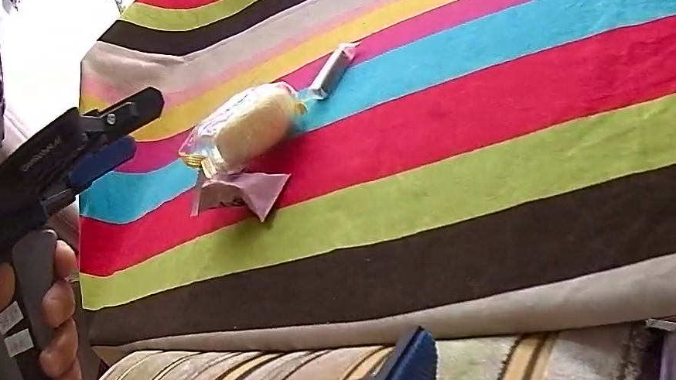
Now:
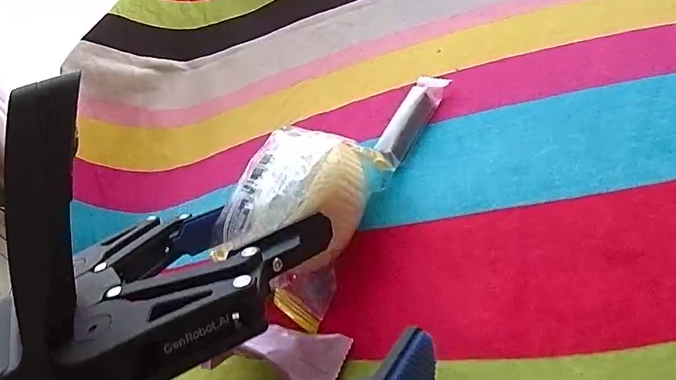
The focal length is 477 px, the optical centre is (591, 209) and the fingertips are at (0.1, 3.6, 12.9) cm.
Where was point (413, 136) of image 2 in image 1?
[337, 77]
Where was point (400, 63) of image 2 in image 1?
[338, 35]
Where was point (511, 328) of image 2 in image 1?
[372, 165]
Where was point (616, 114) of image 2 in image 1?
[458, 41]
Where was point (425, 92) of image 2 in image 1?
[342, 50]
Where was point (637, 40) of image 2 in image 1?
out of view
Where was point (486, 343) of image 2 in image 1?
[357, 175]
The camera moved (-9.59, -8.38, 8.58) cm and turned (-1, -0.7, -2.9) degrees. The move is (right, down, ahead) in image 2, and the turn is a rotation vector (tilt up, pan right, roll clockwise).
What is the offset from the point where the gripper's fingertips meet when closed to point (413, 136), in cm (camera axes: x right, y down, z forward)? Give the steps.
In image 1: (337, 77)
Lens distortion: too large to triangulate
Depth ≈ 24.9 cm
Right of the camera ≈ -9.8 cm
Down from the camera ≈ -4.0 cm
From the fingertips = (right, down, depth) - fingertips = (-9.8, -4.0, 24.9) - (0.1, 3.6, 12.9) = (-9.9, -7.6, 12.0) cm
Between the fingers? no
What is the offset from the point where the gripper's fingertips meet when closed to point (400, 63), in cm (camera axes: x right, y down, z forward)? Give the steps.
In image 1: (338, 35)
Lens distortion: too large to triangulate
Depth ≈ 30.1 cm
Right of the camera ≈ -13.3 cm
Down from the camera ≈ -10.1 cm
From the fingertips = (right, down, depth) - fingertips = (-13.3, -10.1, 30.1) - (0.1, 3.6, 12.9) = (-13.4, -13.7, 17.2) cm
Between the fingers? no
